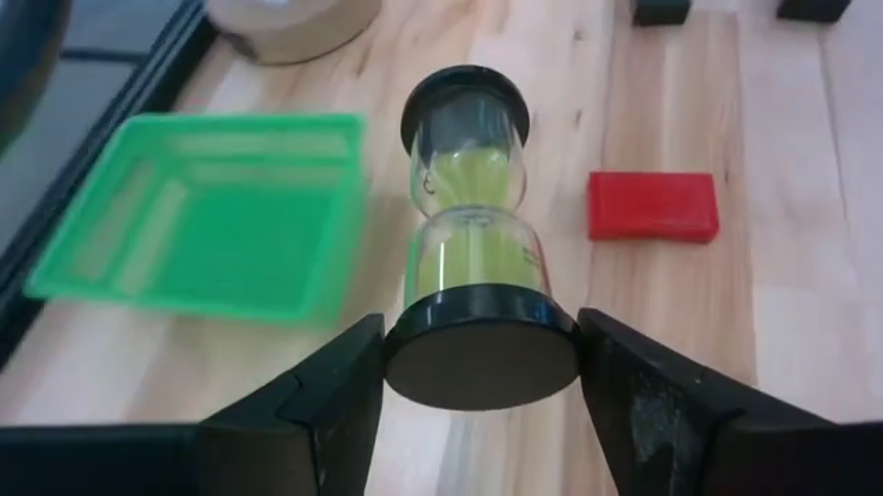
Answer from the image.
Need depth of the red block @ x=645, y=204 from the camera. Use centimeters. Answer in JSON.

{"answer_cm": 23}

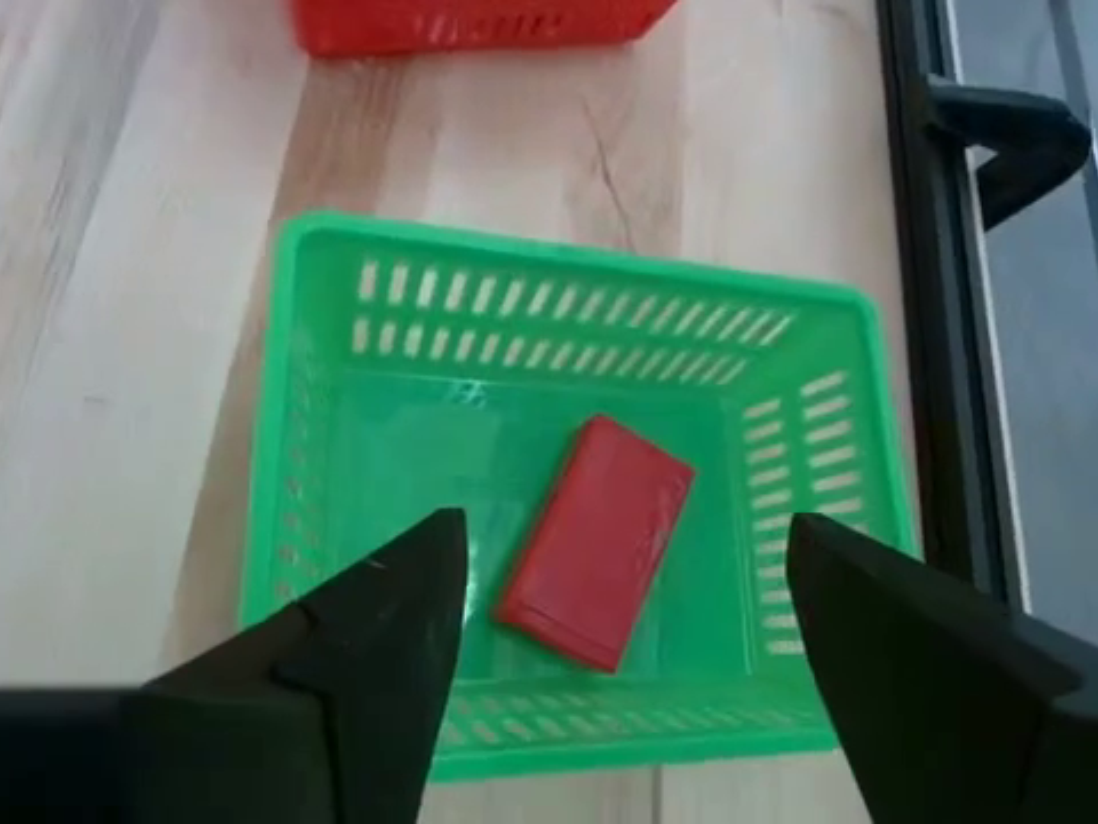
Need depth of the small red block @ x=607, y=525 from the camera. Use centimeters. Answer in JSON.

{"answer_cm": 20}

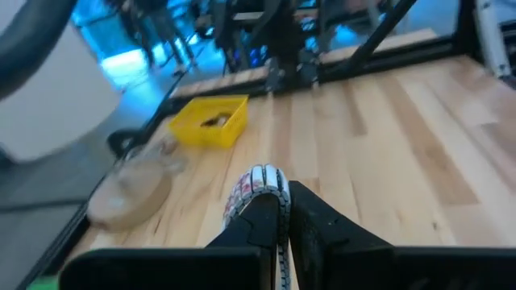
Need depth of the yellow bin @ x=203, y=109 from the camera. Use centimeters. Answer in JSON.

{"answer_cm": 62}

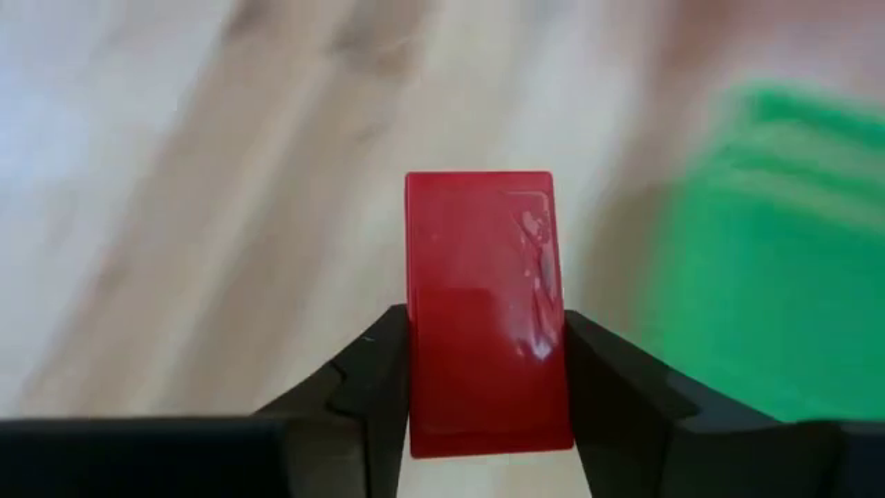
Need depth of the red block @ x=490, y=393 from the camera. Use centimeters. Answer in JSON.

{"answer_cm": 9}

